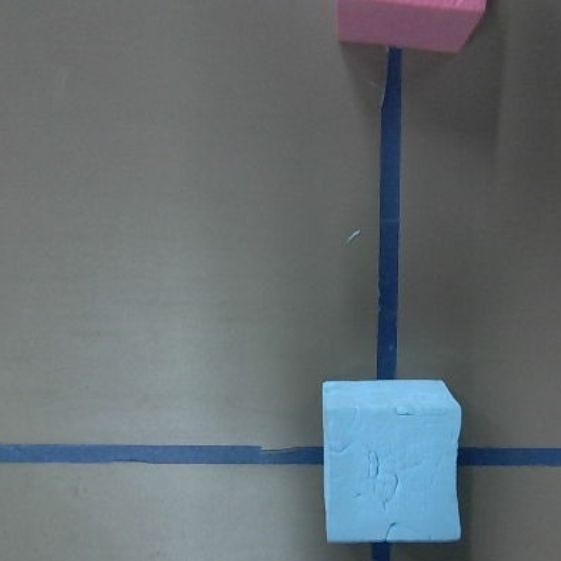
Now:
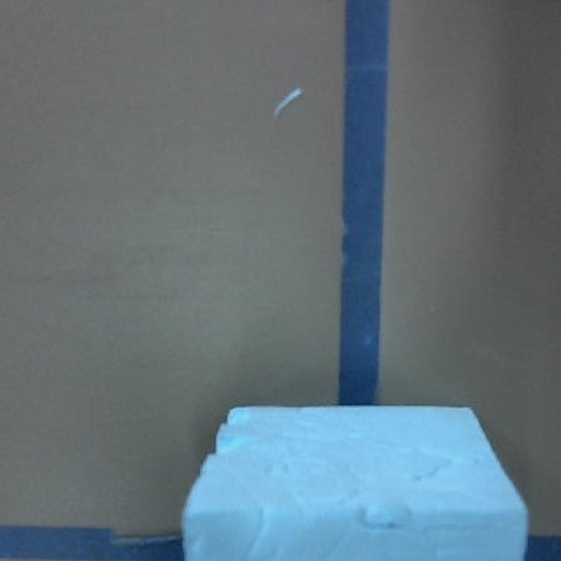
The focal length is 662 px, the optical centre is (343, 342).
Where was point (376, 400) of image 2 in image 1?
[395, 376]
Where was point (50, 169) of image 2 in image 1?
[241, 267]
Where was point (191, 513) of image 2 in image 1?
[326, 409]
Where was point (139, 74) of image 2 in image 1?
[284, 225]
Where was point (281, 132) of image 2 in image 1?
[350, 250]
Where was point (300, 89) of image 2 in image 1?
[359, 230]
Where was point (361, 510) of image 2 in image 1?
[395, 408]
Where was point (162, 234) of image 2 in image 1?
[292, 298]
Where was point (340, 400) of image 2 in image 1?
[377, 376]
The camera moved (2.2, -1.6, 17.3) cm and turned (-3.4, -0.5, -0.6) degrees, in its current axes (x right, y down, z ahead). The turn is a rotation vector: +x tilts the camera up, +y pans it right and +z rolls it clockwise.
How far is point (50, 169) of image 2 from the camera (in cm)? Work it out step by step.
Match in image 1: (241, 267)
Lens distortion: small
Without the rotation = (241, 267) rotated by (3.4, 0.5, 0.6) degrees = (247, 226)
Disparity in x = 247 - 50 = 197 px
Pixels from centre = 247 - 343 = -96 px
Depth = (focal length * move right - pixels from centre * move ahead) / disparity = (662 * 2.2 - (-96) * 17.3) / 197 = (1456.4 - (-1660.8)) / 197 = 3117.2 / 197 = 15.8 cm
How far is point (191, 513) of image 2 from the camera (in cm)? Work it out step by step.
Match in image 1: (326, 409)
Lens distortion: small
Without the rotation = (326, 409) rotated by (3.4, 0.5, 0.6) degrees = (331, 369)
Disparity in y = 369 - 513 = -144 px
Pixels from centre = 369 - 342 = 27 px
Depth = (focal length * move down - pixels from centre * move ahead) / disparity = (662 * (-1.6) - 27 * 17.3) / (-144) = (-1059.2 - 467.1) / (-144) = -1526.3 / (-144) = 10.6 cm
